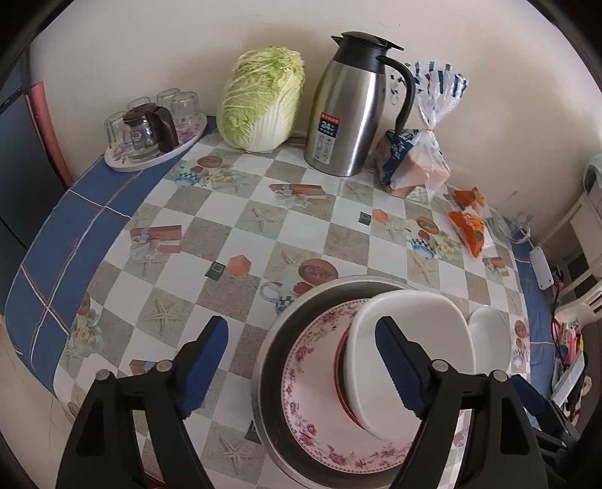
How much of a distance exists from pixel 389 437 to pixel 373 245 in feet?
0.926

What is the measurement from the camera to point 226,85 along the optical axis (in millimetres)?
305

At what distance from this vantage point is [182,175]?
0.371 meters

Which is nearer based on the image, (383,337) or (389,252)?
(383,337)

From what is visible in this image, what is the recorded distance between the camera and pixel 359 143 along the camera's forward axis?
1.222 ft

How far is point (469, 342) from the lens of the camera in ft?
0.465

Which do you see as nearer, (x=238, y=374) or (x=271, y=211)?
(x=238, y=374)

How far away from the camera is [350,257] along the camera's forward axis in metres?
0.328

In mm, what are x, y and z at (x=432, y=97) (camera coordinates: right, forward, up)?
(215, 260, 261)

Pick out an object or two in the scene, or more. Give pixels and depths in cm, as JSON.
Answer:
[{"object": "white squarish bowl", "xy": [432, 332], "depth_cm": 16.6}]

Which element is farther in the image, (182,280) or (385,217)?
(385,217)

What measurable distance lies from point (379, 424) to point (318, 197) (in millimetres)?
341

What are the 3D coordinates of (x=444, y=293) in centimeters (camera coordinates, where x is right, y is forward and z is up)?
(23.4, 31.7, -5.7)

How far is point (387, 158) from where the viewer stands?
385mm

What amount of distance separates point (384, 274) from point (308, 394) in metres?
0.201

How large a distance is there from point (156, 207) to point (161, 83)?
44.2 centimetres

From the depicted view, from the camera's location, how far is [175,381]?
6.4 centimetres

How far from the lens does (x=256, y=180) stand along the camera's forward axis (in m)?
0.385
